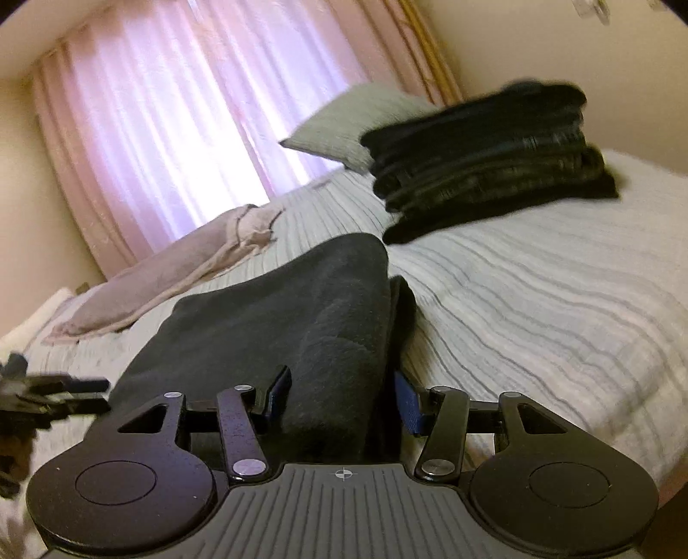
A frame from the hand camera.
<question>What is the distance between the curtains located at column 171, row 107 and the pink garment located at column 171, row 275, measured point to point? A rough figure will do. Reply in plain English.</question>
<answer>The curtains located at column 171, row 107 and the pink garment located at column 171, row 275 are 1.6 m apart.</answer>
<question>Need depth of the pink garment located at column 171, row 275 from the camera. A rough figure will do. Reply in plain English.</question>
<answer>From the lens, the pink garment located at column 171, row 275 is about 0.7 m away.</answer>
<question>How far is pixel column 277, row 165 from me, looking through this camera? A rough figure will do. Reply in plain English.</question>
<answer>The distance between the lens and pixel column 277, row 165 is 1.8 m.</answer>
